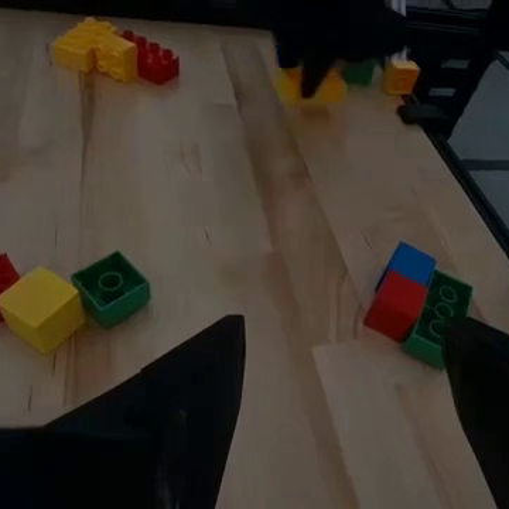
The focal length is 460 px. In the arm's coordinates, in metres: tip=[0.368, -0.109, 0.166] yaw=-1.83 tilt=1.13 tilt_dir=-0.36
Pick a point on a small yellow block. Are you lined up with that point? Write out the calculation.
Small yellow block: pixel (38, 304)
Going straight down, the gripper lands: below the image
Offset right in the image ≈ -0.130 m
Offset up in the image ≈ 0.090 m
Image right, in the arm's axes = (cos(yaw), sin(yaw)) = (cos(-1.83), sin(-1.83)) = (-0.256, -0.967)
Image up, in the arm's axes = (-sin(yaw), cos(yaw)) = (0.967, -0.256)
Move = offset right × image right + offset up × image up = -0.130 × (-0.256, -0.967) + 0.090 × (0.967, -0.256) = (0.120, 0.103) m
Target = tip + move = (0.368, -0.109) + (0.120, 0.103) = (0.488, -0.006) m
Distance to move = √(0.120² + 0.103²) = 0.158 m
Lined up (within 0.02 m)? 0.158 ≥ 0.02, so no
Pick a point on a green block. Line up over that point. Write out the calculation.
Green block: pixel (110, 283)
Going straight down, the gripper lands: below the image
Offset right in the image ≈ -0.103 m
Offset up in the image ≈ 0.120 m
Image right, in the arm's axes = (cos(yaw), sin(yaw)) = (cos(-1.83), sin(-1.83)) = (-0.256, -0.967)
Image up, in the arm's axes = (-sin(yaw), cos(yaw)) = (0.967, -0.256)
Move = offset right × image right + offset up × image up = -0.103 × (-0.256, -0.967) + 0.120 × (0.967, -0.256) = (0.142, 0.069) m
Target = tip + move = (0.368, -0.109) + (0.142, 0.069) = (0.510, -0.040) m
Distance to move = √(0.142² + 0.069²) = 0.158 m
Lined up before the move (within 0.02 m)? 0.158 ≥ 0.02, so no
